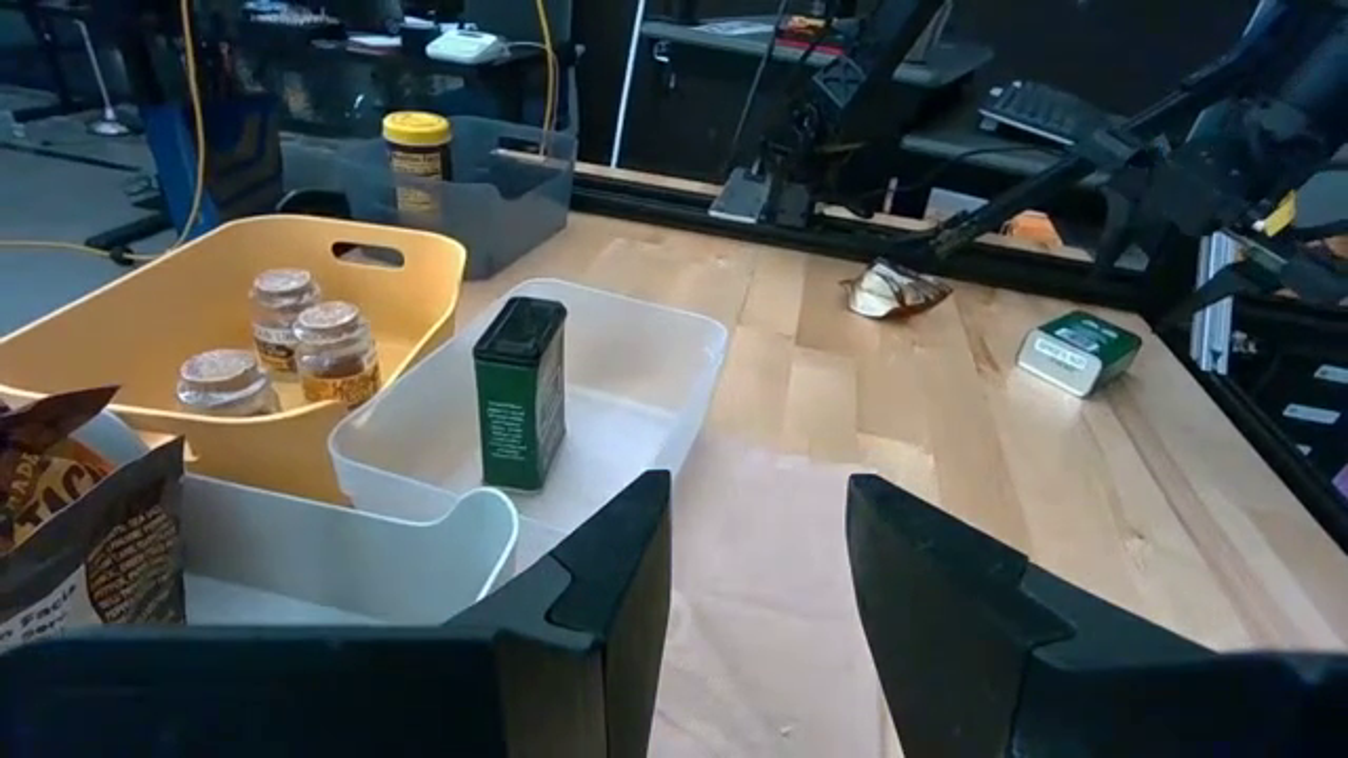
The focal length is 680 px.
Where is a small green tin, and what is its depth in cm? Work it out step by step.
Position in the image: (1079, 348)
Edges: (1035, 330), (1122, 373)
Apparent span = sqrt((1122 - 1035)^2 + (373 - 330)^2) = 97 px
Real span ≈ 7.1 cm
Distance from the camera = focal length * real span / apparent span = 680 * 7.1 / 97 = 49.8 cm
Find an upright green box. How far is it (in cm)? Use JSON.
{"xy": [521, 394], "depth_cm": 31.3}
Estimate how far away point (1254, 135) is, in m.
0.408
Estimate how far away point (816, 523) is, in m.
0.358
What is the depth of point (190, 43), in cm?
208.8
